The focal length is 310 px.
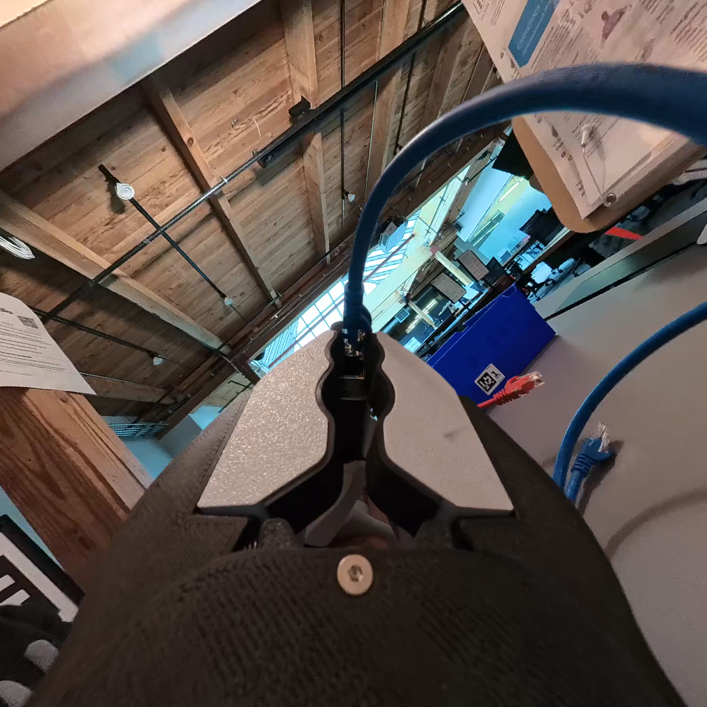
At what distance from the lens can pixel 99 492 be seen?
2.344 feet

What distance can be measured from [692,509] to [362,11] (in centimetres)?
435.3

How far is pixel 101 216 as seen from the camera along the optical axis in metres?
2.61

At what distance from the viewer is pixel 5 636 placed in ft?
0.90

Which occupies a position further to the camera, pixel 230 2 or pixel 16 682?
pixel 230 2

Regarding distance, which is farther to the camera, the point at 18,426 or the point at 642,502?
the point at 18,426

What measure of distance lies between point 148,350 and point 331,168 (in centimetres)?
355.0

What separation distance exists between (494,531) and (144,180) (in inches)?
137.19

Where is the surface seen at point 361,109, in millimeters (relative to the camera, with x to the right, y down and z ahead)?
(113, -3051, 3941)

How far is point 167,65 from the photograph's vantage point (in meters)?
2.20

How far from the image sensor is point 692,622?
108 millimetres

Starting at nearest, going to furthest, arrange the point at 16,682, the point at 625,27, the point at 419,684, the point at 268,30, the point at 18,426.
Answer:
the point at 419,684 < the point at 16,682 < the point at 625,27 < the point at 18,426 < the point at 268,30

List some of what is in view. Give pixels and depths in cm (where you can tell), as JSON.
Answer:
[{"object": "loose red plug", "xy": [521, 383], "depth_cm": 28.5}, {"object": "blue ethernet cord", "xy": [505, 102]}, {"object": "grey table", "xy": [645, 389], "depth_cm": 22.4}, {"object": "loose blue plug", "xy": [589, 453], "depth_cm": 20.0}, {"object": "blue plastic bin", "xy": [494, 341], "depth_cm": 47.1}]

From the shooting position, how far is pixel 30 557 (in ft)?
1.98

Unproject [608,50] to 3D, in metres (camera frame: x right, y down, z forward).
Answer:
(0.257, -0.304, 0.315)

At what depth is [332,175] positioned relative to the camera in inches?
176.73

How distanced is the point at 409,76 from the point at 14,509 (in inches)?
246.14

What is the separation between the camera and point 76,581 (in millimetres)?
676
